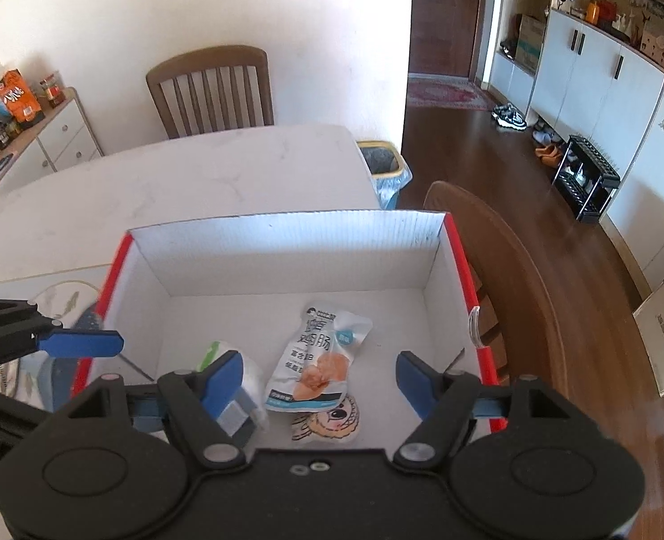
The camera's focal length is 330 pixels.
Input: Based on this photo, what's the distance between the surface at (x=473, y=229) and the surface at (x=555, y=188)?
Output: 177 centimetres
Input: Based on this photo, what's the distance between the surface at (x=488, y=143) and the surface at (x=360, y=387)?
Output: 211 centimetres
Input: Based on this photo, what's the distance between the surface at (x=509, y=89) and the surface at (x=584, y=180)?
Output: 113 centimetres
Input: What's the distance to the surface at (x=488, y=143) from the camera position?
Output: 188 centimetres
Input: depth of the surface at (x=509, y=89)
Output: 210 centimetres
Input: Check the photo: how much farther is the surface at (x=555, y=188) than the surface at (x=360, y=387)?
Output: 135 centimetres
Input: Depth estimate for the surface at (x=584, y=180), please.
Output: 144 centimetres
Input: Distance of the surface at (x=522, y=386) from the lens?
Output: 8 centimetres
